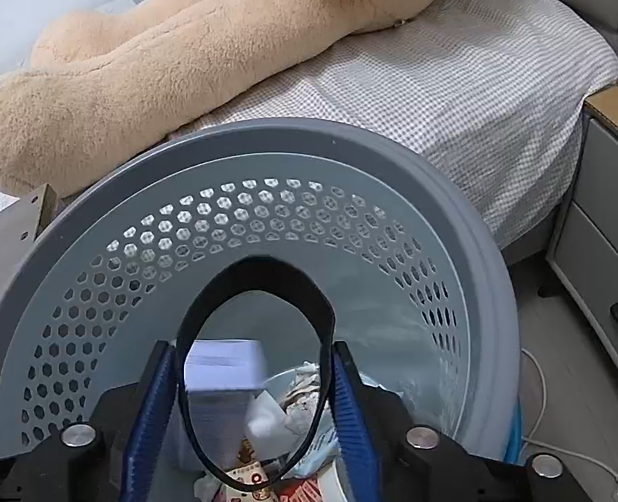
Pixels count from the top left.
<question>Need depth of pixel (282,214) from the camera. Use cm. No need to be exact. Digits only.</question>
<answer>27</answer>
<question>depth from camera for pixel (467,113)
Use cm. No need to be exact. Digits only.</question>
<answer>44</answer>
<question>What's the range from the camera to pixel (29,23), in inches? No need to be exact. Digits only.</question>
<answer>51</answer>
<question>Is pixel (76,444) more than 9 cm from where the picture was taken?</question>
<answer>no</answer>
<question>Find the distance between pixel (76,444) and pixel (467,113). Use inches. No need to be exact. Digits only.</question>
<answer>19</answer>
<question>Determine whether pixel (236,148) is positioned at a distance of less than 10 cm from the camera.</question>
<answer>no</answer>
